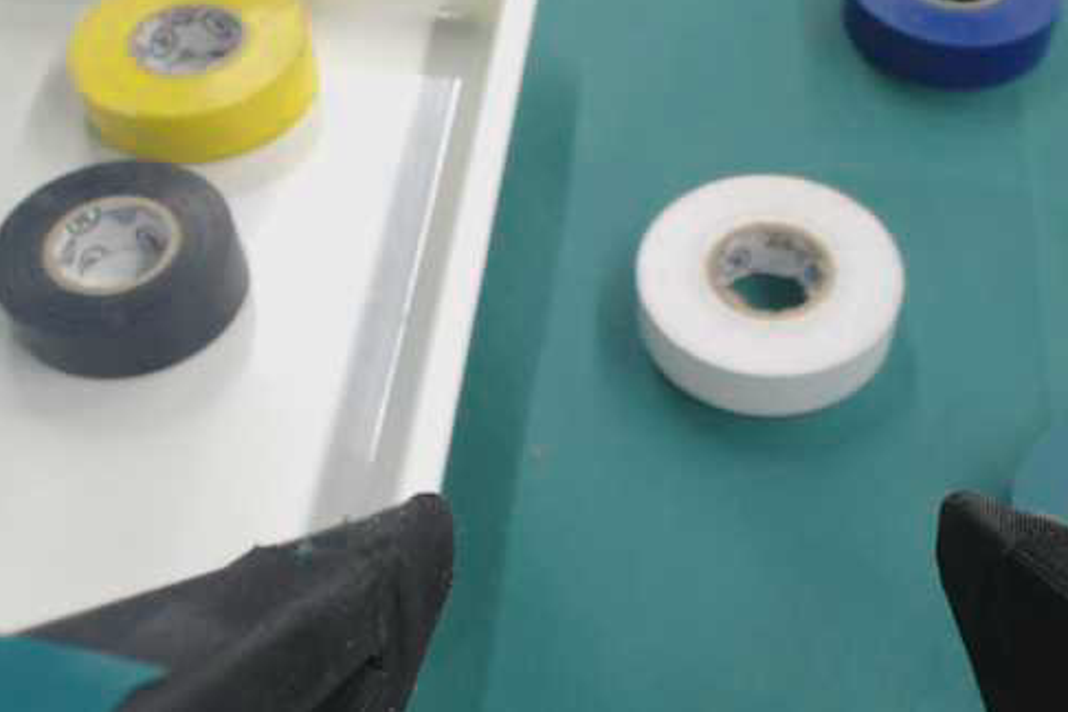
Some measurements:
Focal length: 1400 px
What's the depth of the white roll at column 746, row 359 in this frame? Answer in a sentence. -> It's 38.1 cm away.
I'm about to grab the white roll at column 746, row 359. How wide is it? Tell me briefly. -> About 7.3 cm, judging by the image.
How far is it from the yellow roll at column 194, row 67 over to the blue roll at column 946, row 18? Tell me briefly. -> Close to 24.2 cm.
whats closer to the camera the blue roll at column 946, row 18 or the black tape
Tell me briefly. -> The black tape, by the look of it.
